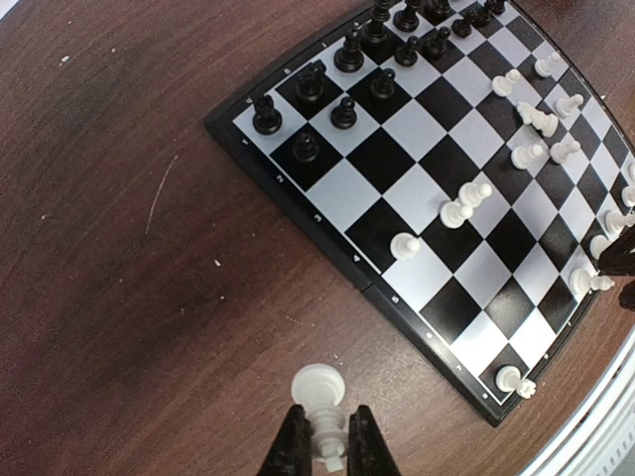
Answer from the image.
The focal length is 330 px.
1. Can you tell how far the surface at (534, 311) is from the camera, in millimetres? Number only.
196
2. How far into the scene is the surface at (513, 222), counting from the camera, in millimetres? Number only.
198
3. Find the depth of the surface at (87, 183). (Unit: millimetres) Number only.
196
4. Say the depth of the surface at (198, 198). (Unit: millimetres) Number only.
202
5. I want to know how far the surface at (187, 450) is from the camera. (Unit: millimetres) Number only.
192
